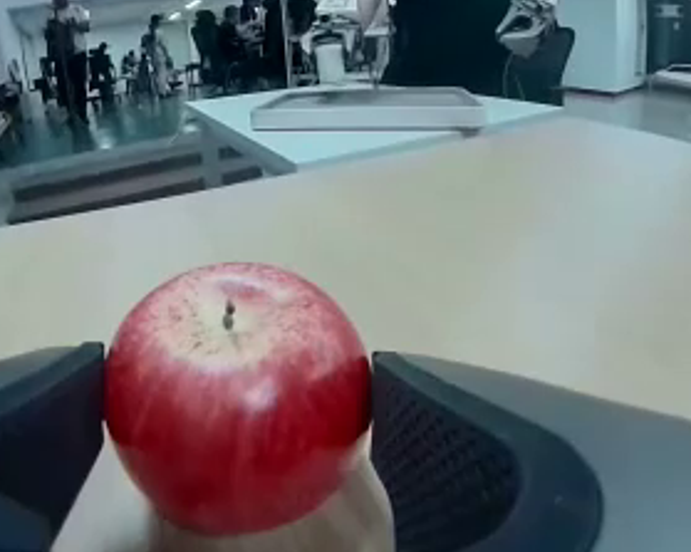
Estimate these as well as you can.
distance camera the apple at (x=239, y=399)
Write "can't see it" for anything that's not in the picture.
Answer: It's about 3.0 in away.
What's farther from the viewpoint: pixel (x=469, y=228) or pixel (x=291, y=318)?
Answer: Pixel (x=469, y=228) is the farther one.
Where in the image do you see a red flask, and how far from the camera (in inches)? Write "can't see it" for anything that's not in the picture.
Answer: can't see it
